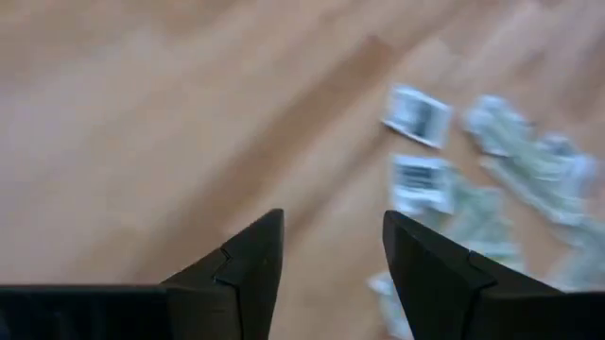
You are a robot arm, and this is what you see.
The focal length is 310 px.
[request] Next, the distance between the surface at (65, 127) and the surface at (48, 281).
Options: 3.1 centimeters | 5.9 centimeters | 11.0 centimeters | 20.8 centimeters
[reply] 11.0 centimeters
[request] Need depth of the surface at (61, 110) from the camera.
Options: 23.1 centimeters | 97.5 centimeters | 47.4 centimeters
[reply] 23.1 centimeters
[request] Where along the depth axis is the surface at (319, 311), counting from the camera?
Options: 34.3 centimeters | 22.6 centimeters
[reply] 22.6 centimeters
